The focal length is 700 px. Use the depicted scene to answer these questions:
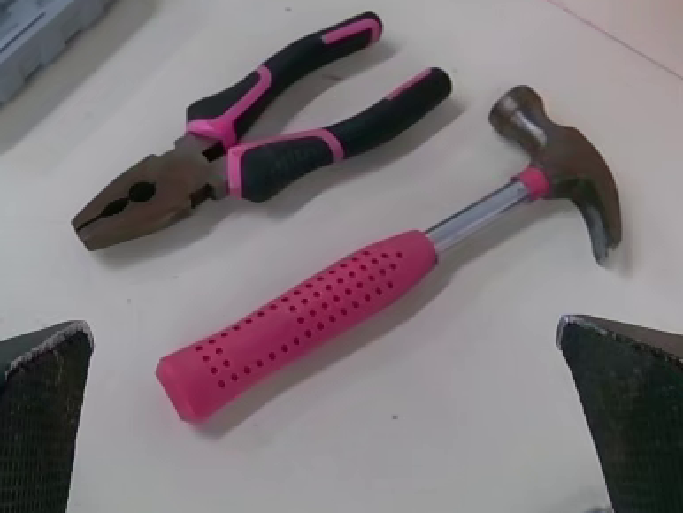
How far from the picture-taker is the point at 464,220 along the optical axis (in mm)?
247

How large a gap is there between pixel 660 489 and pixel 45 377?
0.072m

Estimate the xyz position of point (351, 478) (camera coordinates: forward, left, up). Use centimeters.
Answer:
(20.4, -0.3, -6.6)

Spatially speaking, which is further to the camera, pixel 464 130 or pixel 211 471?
pixel 464 130

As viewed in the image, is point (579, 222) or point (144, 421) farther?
point (579, 222)

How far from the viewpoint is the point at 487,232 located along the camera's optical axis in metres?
0.251

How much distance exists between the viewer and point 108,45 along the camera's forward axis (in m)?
0.287

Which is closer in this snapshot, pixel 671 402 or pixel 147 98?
pixel 671 402

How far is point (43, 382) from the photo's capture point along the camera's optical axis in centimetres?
7.7

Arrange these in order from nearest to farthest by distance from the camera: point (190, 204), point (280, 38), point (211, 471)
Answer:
point (211, 471), point (190, 204), point (280, 38)

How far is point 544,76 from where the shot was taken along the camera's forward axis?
0.294 meters

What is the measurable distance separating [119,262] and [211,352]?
53 mm

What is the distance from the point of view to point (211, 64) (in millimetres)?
285

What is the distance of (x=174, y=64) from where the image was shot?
284 mm

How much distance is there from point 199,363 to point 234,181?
0.070 m

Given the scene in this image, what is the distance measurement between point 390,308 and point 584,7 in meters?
0.178

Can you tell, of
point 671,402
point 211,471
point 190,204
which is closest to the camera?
point 671,402

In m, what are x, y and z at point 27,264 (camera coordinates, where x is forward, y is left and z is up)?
(0.231, 0.109, -0.003)

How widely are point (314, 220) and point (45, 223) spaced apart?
0.097m

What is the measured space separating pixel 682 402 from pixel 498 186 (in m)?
0.190

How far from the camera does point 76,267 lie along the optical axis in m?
0.232

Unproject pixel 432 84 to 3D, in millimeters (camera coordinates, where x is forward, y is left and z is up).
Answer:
(274, -34, 66)

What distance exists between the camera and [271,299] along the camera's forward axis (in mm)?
231
